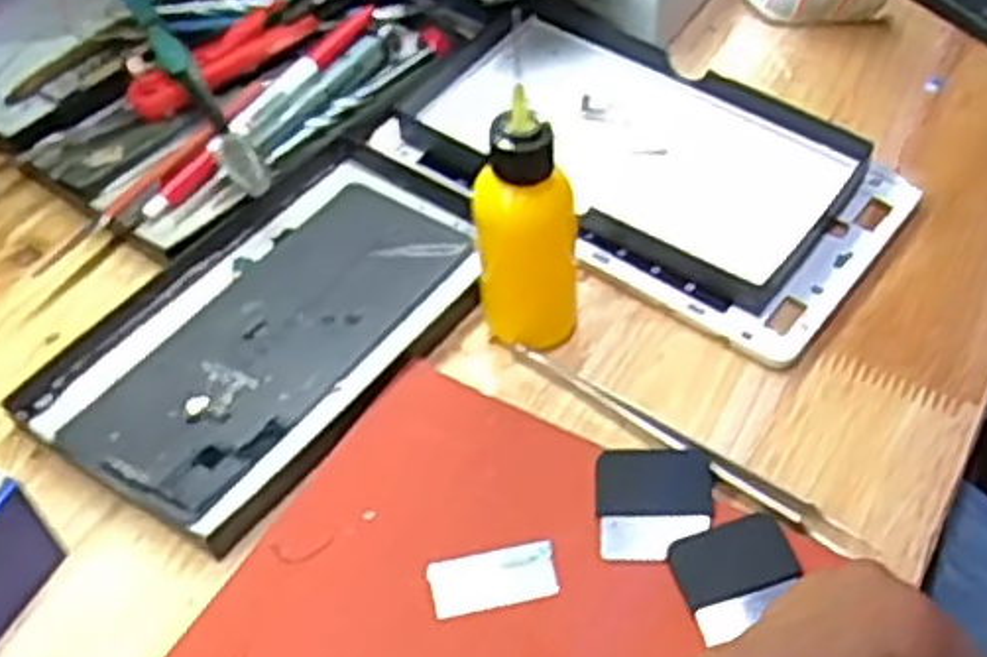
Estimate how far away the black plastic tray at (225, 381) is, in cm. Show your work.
Edge pixels: (105, 487), (423, 187)
Physical size across the line of sight ≈ 16.4 cm
Size in pixels = √((423 − 105)² + (487 − 187)²) = 437 px
Focal length ≈ 1160 px
Distance from the camera = focal length × physical size ÷ size in pixels = 1160 × 16.4 ÷ 437 = 43.5 cm
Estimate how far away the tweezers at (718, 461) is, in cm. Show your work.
Edge pixels: (512, 346), (869, 554)
Physical size across the line of sight ≈ 14.9 cm
Size in pixels = √((869 − 512)² + (554 − 346)²) = 413 px
Distance from the camera = focal length × physical size ÷ size in pixels = 1160 × 14.9 ÷ 413 = 41.8 cm
